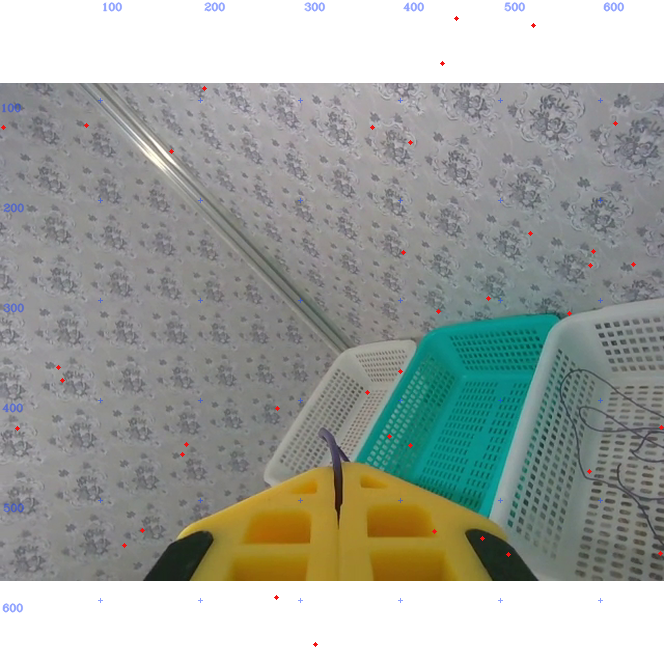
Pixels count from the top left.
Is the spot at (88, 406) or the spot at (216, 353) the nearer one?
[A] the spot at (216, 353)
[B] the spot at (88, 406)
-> B
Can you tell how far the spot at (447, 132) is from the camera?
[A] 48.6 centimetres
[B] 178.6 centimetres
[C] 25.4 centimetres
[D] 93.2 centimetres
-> A
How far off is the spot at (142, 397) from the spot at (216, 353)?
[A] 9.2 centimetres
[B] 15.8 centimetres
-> B
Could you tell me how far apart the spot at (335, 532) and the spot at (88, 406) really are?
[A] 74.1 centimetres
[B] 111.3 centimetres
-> A
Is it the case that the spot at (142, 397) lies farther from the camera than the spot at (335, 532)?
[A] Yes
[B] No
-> A
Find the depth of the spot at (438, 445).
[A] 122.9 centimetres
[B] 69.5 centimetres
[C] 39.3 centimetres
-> B
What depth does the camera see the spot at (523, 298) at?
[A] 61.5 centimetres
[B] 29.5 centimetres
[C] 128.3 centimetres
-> A
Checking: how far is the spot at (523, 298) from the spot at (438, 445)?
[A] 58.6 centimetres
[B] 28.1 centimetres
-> B
